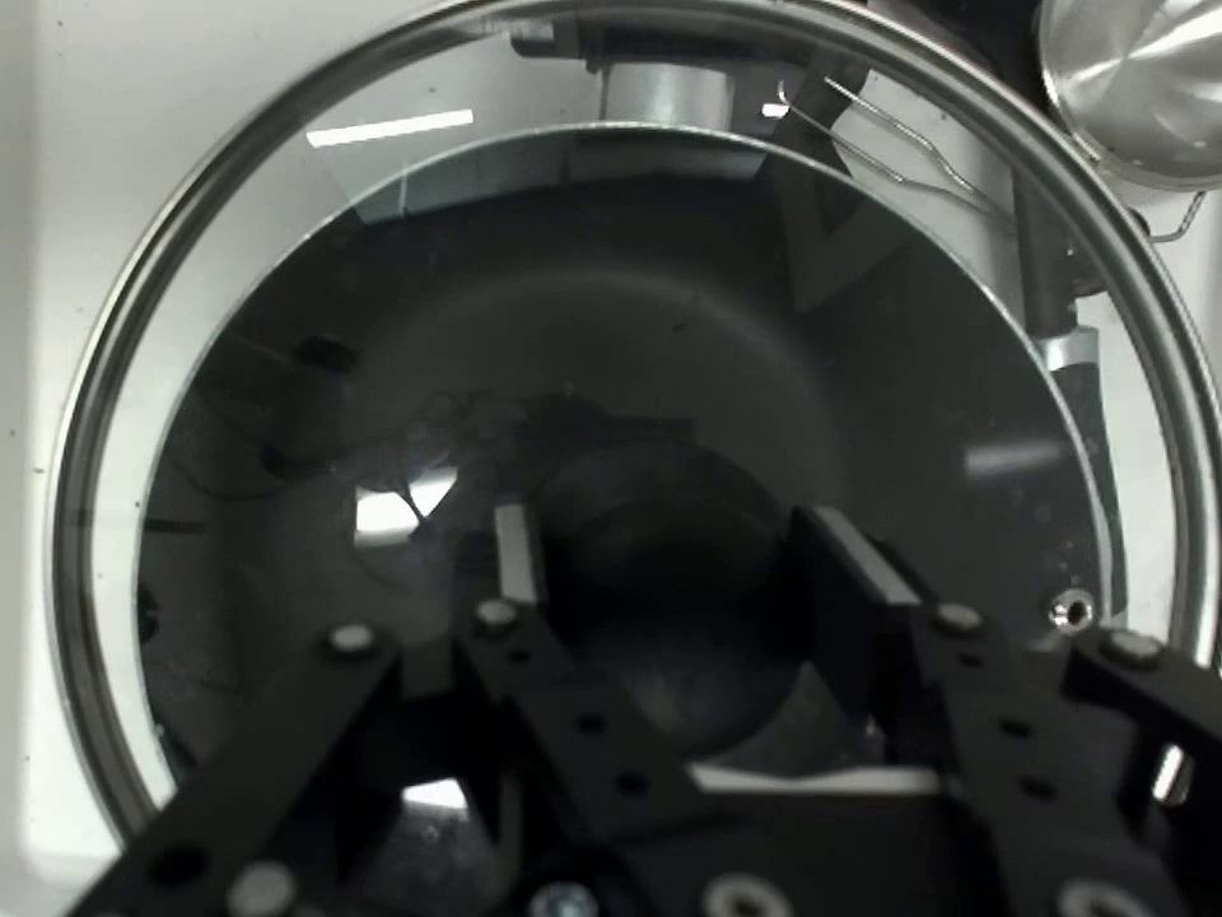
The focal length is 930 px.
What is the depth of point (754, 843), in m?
0.078
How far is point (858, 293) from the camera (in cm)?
19.9
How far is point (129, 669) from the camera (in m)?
0.206
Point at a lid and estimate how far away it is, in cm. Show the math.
Location: (661, 269)
Opposite edges: (65, 438), (1195, 338)
Size in the image = sqrt((1195 - 65)**2 + (438 - 338)**2) = 1134 px
Physical size ~ 24.0 cm
Depth = focal length * physical size / size in the image = 930 * 24.0 / 1134 = 19.7 cm
